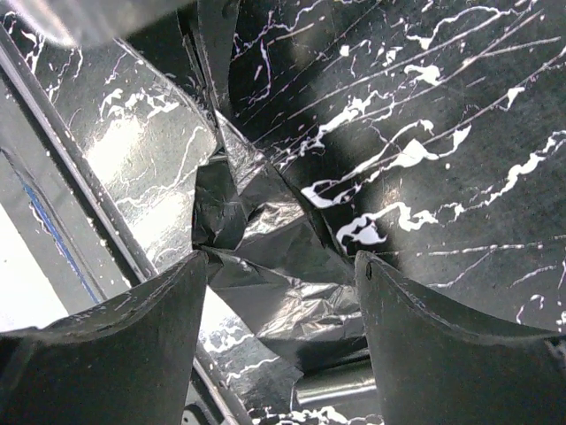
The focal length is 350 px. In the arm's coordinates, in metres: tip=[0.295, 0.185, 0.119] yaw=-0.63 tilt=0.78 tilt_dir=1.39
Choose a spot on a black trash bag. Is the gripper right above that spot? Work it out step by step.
Black trash bag: at (278, 270)
Going straight down, the gripper lands at: (345, 216)
Offset right in the image ≈ -0.031 m
Offset up in the image ≈ -0.029 m
Image right, in the arm's axes = (cos(yaw), sin(yaw)) = (cos(-0.63), sin(-0.63)) = (0.808, -0.589)
Image up, in the arm's axes = (-sin(yaw), cos(yaw)) = (0.589, 0.808)
Move = offset right · image right + offset up · image up = -0.031 · (0.808, -0.589) + (-0.029) · (0.589, 0.808) = (-0.042, -0.005) m
Target = tip + move = (0.295, 0.185) + (-0.042, -0.005) = (0.253, 0.180) m
Distance to move = √((-0.042)² + (-0.005)²) = 0.042 m
Lined up (within 0.02 m)? 0.042 ≥ 0.02, so no
